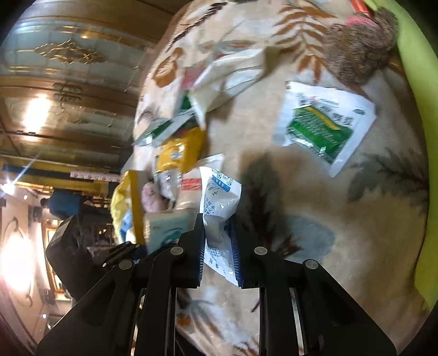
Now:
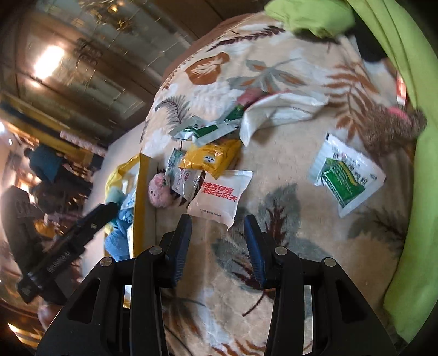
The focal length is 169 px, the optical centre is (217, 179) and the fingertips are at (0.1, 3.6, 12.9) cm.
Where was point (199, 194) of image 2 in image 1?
[180, 193]
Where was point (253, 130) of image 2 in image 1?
[204, 110]
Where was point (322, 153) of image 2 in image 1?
[286, 106]
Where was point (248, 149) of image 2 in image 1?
[214, 131]
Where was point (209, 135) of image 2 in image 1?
[164, 132]
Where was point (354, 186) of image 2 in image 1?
[336, 131]
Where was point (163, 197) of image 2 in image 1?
[156, 205]
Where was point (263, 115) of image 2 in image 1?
[211, 91]
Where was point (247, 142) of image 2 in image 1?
[203, 125]
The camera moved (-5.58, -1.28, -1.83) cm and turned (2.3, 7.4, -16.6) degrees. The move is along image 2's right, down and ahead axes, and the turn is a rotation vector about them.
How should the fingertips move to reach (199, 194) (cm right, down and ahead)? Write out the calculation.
Match in image 1: (180, 193)
Lens distortion: small
With the camera's turn undone = (180, 193) rotated by (-2.3, -7.4, 16.6) degrees = (153, 186)
Disparity in x = 153 − 199 = -46 px
Pixels from centre = 153 − 217 = -64 px
Depth = (focal length × move right − pixels from centre × move ahead) / disparity = (169 × (-5.58) − (-64) × (-1.83)) / (-46) = (-943.02 − 117.12) / (-46) = -1060.14 / (-46) = 23.0 cm
Right of the camera = (x − centre x) × depth / focal length = (199 − 217) × 23.0 / 169 = -2.4 cm
Down from the camera = (y − centre y) × depth / focal length = (194 − 179) × 23.0 / 169 = 2.0 cm
Offset = (right, down, depth) − fingertips = (-2.4, 2.0, 23.0) − (0.1, 3.6, 12.9) = (-2.5, -1.6, 10.1) cm
If I closed now, would that point be between the fingertips? no
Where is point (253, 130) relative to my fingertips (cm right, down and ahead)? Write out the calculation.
Match in image 1: (204, 110)
Lens distortion: small
With the camera's turn undone = (204, 110) rotated by (-2.3, -7.4, 16.6) degrees = (202, 113)
Disparity in x = 202 − 253 = -51 px
Pixels from centre = 202 − 217 = -15 px
Depth = (focal length × move right − pixels from centre × move ahead) / disparity = (169 × (-5.58) − (-15) × (-1.83)) / (-51) = (-943.02 − 27.45) / (-51) = -970.47 / (-51) = 19.0 cm
Right of the camera ≈ 4.2 cm
Down from the camera ≈ -5.7 cm
Offset = (right, down, depth) − fingertips = (4.2, -5.7, 19.0) − (0.1, 3.6, 12.9) = (4.1, -9.3, 6.1) cm
If I closed now, would that point be between the fingertips? no
